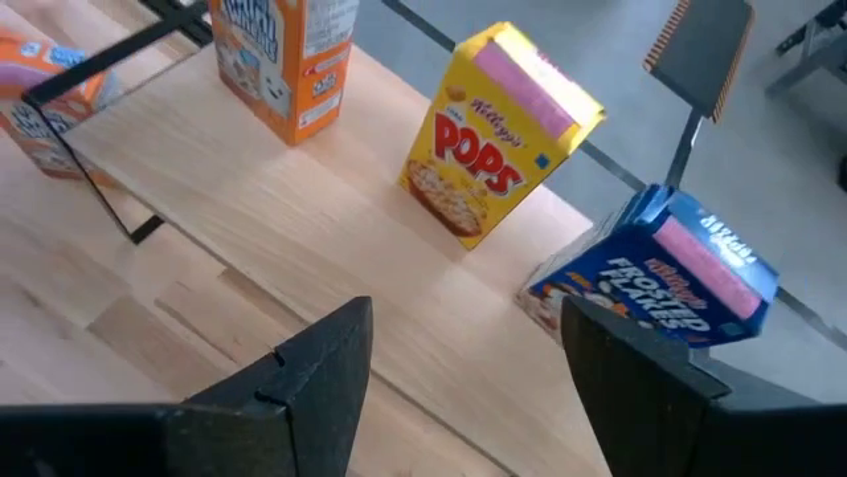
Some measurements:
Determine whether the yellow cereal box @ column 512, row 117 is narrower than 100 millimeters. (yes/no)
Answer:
Yes
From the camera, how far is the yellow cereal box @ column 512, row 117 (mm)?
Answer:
Looks like 207 millimeters.
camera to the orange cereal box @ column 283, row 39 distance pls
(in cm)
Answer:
Approximately 21.7 centimeters.
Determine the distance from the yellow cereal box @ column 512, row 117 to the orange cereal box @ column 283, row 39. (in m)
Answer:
About 0.123 meters apart.
